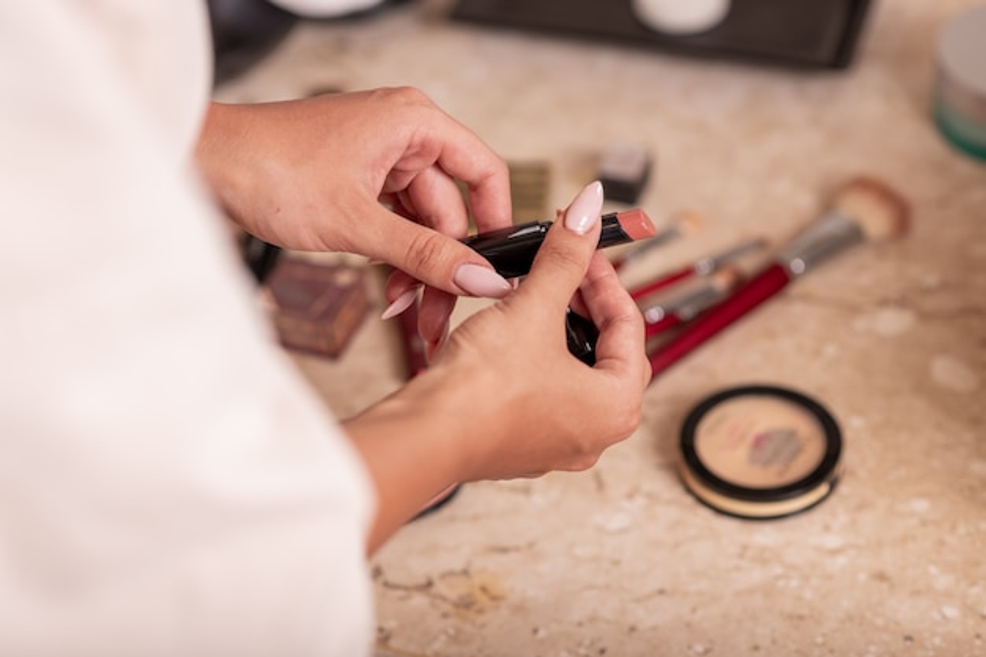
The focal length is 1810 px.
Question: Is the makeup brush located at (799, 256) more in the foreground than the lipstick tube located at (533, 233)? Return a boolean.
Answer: false

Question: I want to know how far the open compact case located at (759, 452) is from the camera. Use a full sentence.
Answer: In this image, the depth of the open compact case located at (759, 452) is roughly 75.4 cm.

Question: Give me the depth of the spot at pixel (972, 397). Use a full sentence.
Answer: Along the camera's viewing axis, the spot at pixel (972, 397) is 77.5 cm out.

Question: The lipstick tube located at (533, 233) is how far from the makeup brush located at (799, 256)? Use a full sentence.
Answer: In the real scene, the makeup brush located at (799, 256) and the lipstick tube located at (533, 233) are separated by 19.2 cm, point to point.

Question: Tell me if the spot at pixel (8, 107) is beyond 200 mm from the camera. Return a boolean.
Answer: true

